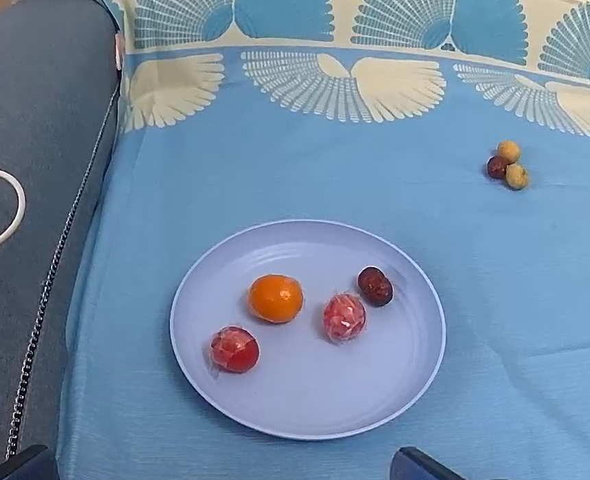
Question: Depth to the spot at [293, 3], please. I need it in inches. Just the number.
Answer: 25.7

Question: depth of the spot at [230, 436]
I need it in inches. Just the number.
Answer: 12.4

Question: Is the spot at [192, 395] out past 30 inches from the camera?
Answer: No.

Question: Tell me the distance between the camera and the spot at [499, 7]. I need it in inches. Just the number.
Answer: 26.4

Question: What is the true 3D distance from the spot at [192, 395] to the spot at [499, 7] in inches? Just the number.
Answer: 27.1

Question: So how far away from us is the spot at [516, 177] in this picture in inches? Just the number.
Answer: 20.3

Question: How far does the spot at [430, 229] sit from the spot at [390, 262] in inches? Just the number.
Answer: 3.2

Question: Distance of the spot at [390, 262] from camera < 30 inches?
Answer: Yes.

